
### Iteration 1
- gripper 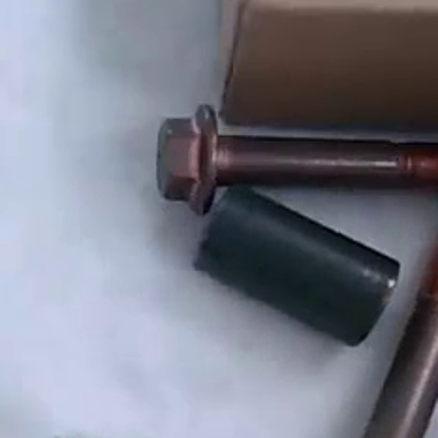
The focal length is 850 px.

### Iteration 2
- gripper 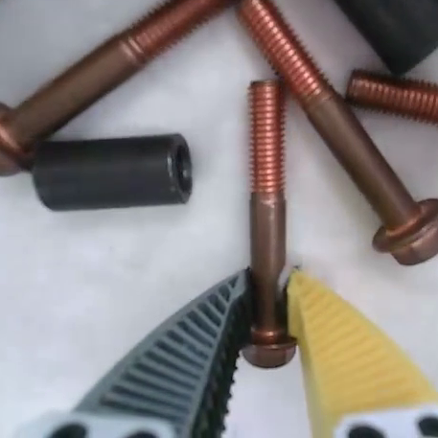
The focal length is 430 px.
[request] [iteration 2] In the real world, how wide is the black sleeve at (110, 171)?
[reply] Approximately 1.7 centimetres.
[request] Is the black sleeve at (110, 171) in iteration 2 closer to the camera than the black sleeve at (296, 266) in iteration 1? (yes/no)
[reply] Yes.
